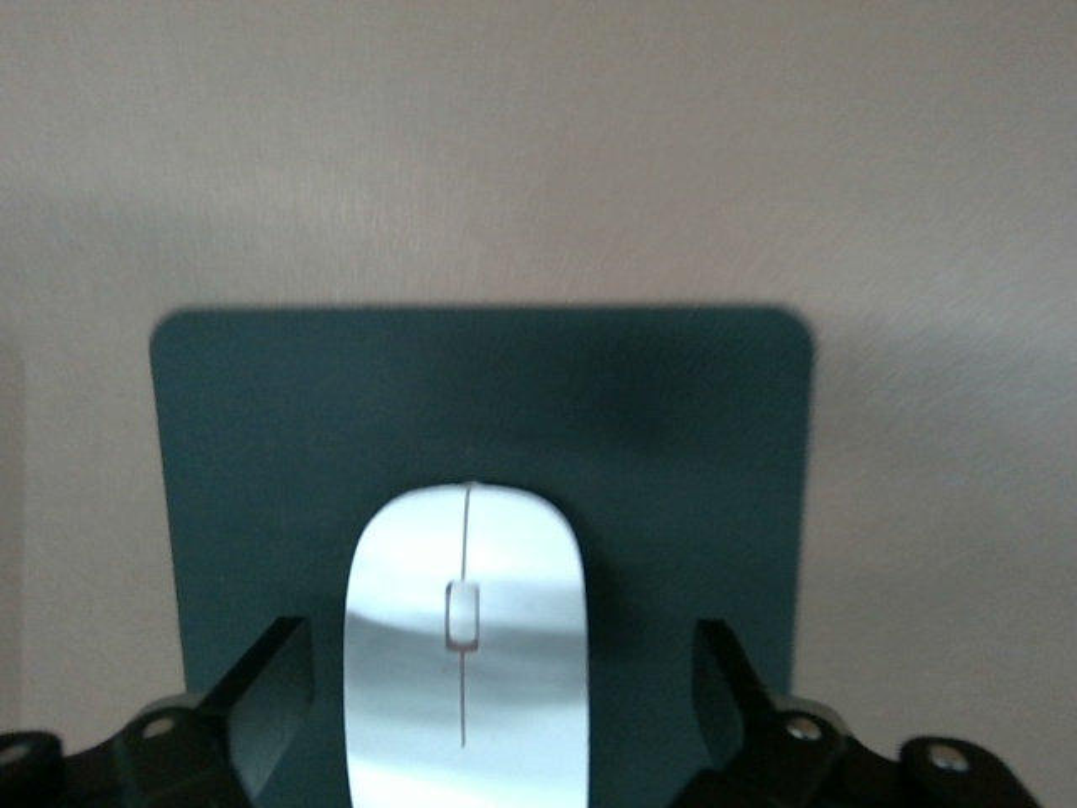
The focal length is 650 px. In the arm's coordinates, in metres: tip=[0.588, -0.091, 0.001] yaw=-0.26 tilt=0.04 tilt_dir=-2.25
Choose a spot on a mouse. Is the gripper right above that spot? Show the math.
Mouse: pixel (465, 601)
Spot straight below the gripper: (502, 657)
Offset right in the image ~ -0.006 m
Offset up in the image ~ 0.023 m
Image right, in the arm's axes = (cos(yaw), sin(yaw)) = (cos(-0.26), sin(-0.26)) = (0.966, -0.257)
Image up, in the arm's axes = (-sin(yaw), cos(yaw)) = (0.257, 0.966)
Move = offset right * image right + offset up * image up = -0.006 * (0.966, -0.257) + 0.023 * (0.257, 0.966) = (0.000, 0.024) m
New position = tip + move = (0.588, -0.091) + (0.000, 0.024) = (0.588, -0.067) m
Distance to move = sqrt(0.000**2 + 0.024**2) = 0.024 m
Lined up (within 0.02 m)? 0.024 >= 0.02, so no
